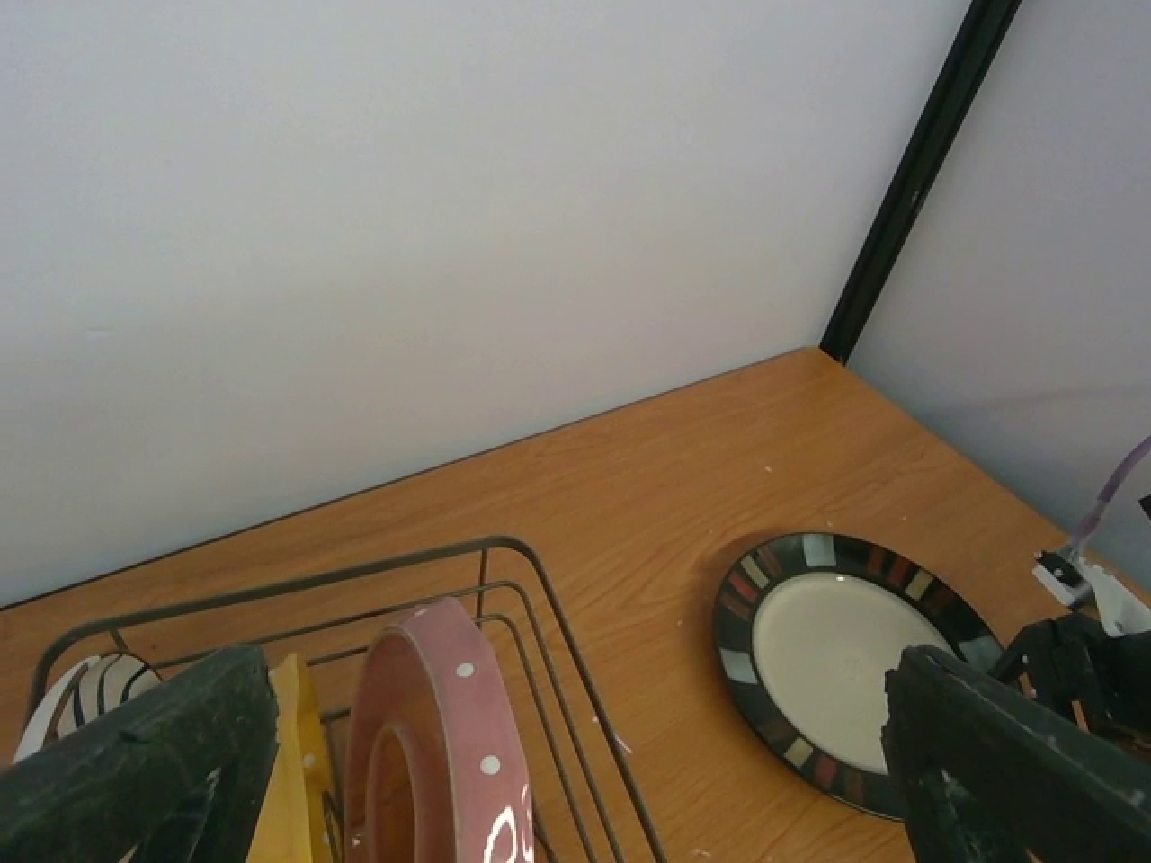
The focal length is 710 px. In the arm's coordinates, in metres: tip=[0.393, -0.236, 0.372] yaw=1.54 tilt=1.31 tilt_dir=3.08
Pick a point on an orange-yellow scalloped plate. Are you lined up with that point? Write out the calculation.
Orange-yellow scalloped plate: pixel (297, 774)
Where the gripper would land, going straight down: below the picture
Gap right in the picture ≈ -0.076 m
Gap up in the picture ≈ 0.058 m
Picture right, in the arm's axes = (cos(yaw), sin(yaw)) = (cos(1.54), sin(1.54)) = (0.031, 1.000)
Picture up, in the arm's axes = (-sin(yaw), cos(yaw)) = (-1.000, 0.031)
Move = gap right · picture right + gap up · picture up = -0.076 · (0.031, 1.000) + 0.058 · (-1.000, 0.031) = (-0.060, -0.074) m
Goal = tip + move = (0.393, -0.236) + (-0.060, -0.074) = (0.333, -0.310) m
Distance to move = √((-0.060)² + (-0.074)²) = 0.095 m
Lined up (within 0.02 m)? 0.095 ≥ 0.02, so no
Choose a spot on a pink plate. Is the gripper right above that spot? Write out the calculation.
Pink plate: pixel (423, 720)
Where the gripper would land, going straight down: below the picture
Gap right in the picture ≈ -0.039 m
Gap up in the picture ≈ 0.095 m
Picture right, in the arm's axes = (cos(yaw), sin(yaw)) = (cos(1.54), sin(1.54)) = (0.031, 1.000)
Picture up, in the arm's axes = (-sin(yaw), cos(yaw)) = (-1.000, 0.031)
Move = gap right · picture right + gap up · picture up = -0.039 · (0.031, 1.000) + 0.095 · (-1.000, 0.031) = (-0.096, -0.036) m
Goal = tip + move = (0.393, -0.236) + (-0.096, -0.036) = (0.297, -0.272) m
Distance to move = √((-0.096)² + (-0.036)²) = 0.103 m
Lined up (within 0.02 m)? 0.103 ≥ 0.02, so no
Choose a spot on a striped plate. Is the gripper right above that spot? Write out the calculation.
Striped plate: pixel (81, 693)
Where the gripper would land, going straight down: below the picture
Gap right in the picture ≈ -0.176 m
Gap up in the picture ≈ 0.096 m
Picture right, in the arm's axes = (cos(yaw), sin(yaw)) = (cos(1.54), sin(1.54)) = (0.031, 1.000)
Picture up, in the arm's axes = (-sin(yaw), cos(yaw)) = (-1.000, 0.031)
Move = gap right · picture right + gap up · picture up = -0.176 · (0.031, 1.000) + 0.096 · (-1.000, 0.031) = (-0.101, -0.173) m
Goal = tip + move = (0.393, -0.236) + (-0.101, -0.173) = (0.292, -0.409) m
Distance to move = √((-0.101)² + (-0.173)²) = 0.200 m
Lined up (within 0.02 m)? 0.200 ≥ 0.02, so no
